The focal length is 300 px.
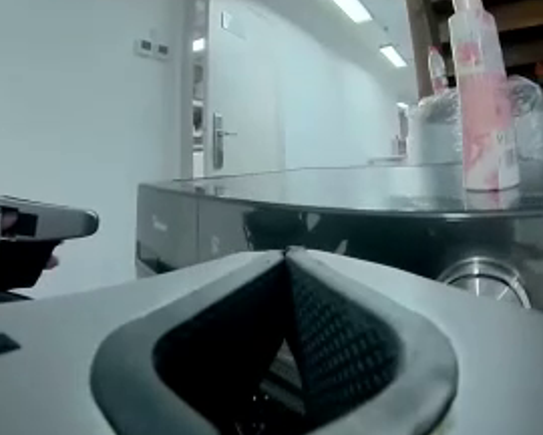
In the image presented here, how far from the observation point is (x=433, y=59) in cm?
103.0

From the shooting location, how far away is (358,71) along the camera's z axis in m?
3.801

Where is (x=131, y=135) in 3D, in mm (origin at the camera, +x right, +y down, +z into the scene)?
(-725, -379, 1465)

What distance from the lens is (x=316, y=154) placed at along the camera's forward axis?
2.971m

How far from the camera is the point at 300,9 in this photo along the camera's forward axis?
2.515 metres

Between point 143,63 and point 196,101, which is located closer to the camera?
point 143,63

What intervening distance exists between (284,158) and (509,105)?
2337mm

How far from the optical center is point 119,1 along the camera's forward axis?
121.2 cm

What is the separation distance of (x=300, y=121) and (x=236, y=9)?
1.212 meters

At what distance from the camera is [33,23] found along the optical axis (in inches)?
37.23

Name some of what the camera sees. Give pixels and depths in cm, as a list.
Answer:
- washing machine [389, 206]: 22.9 cm

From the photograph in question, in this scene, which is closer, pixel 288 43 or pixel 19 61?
pixel 19 61

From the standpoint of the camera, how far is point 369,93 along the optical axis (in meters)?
4.149

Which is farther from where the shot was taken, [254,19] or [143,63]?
[254,19]

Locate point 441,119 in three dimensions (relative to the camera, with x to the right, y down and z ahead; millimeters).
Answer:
(585, -299, 919)

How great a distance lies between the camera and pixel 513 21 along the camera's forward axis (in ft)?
3.515

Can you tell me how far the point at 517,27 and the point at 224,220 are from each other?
5.788 ft

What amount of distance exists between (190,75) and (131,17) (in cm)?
48.2
